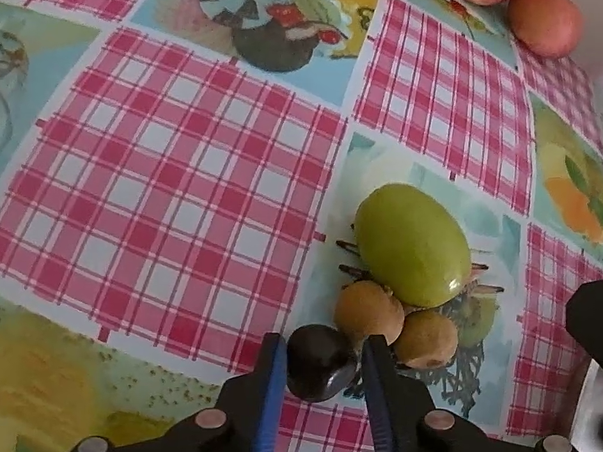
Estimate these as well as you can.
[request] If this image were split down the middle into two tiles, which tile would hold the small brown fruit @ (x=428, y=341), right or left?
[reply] Right.
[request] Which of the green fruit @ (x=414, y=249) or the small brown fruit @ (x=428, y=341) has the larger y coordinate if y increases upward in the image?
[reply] The green fruit.
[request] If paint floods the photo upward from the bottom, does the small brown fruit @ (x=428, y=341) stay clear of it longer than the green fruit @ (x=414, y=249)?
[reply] No.
